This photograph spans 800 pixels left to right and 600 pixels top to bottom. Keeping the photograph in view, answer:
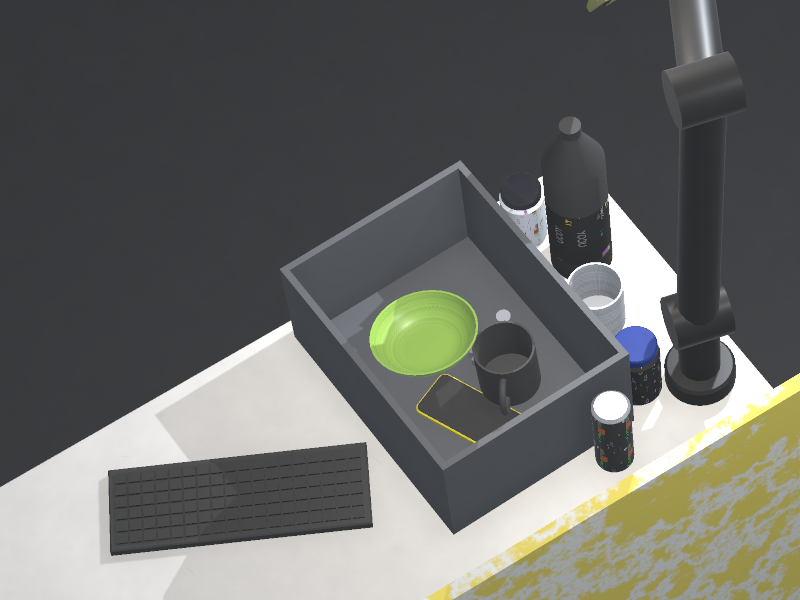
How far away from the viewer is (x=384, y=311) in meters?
4.760

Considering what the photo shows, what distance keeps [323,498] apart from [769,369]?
1.310m

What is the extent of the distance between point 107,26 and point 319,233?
628mm

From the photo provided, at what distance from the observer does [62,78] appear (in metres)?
6.261

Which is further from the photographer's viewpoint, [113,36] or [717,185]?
[113,36]

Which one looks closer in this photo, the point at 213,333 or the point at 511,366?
the point at 511,366

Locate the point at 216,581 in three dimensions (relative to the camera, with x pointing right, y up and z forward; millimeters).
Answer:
(-247, -380, 4654)

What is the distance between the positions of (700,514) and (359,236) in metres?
0.768

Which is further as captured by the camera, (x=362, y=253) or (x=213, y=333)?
(x=213, y=333)

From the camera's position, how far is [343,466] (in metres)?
4.715

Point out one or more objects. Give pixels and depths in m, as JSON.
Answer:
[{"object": "keyboard", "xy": [239, 499], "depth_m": 4.705}, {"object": "phone", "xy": [462, 409], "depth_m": 4.754}]

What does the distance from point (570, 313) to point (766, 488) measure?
51.8 cm

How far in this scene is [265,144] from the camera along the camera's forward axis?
6.134 m

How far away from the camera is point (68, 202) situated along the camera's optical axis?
6.105m

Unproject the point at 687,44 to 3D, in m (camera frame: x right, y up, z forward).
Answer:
(0.347, 0.308, 4.160)

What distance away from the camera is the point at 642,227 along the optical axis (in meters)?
5.959

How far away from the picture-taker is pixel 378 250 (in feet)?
15.789

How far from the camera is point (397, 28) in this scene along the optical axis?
625.1 centimetres
